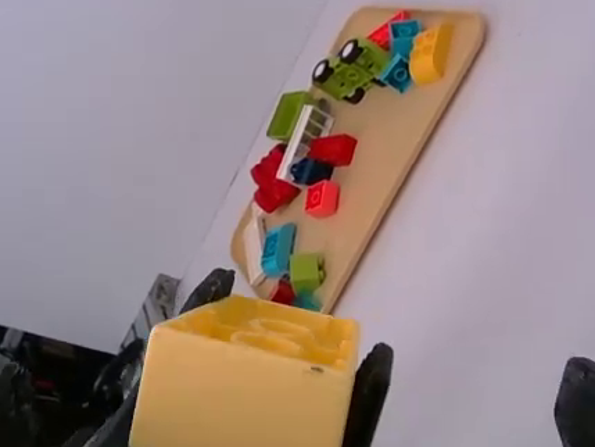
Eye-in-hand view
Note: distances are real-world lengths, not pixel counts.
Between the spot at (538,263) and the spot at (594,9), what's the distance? 20.4 centimetres
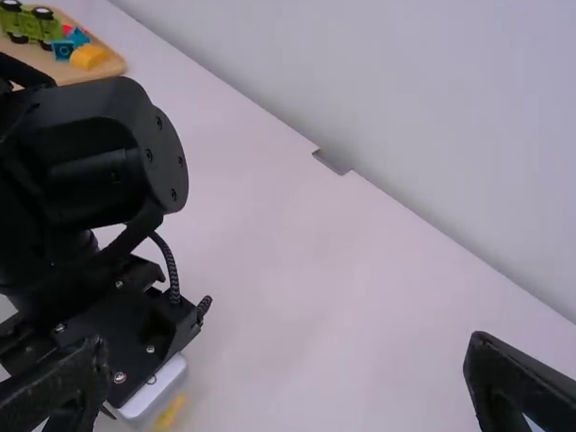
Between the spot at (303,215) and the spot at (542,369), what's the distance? 43.2 centimetres
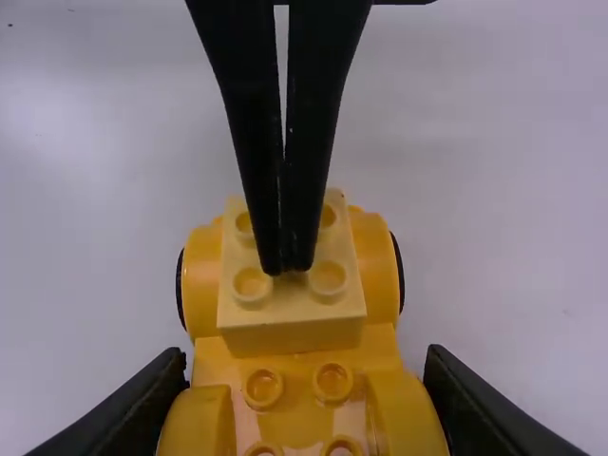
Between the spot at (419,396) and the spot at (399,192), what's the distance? 9.3 centimetres
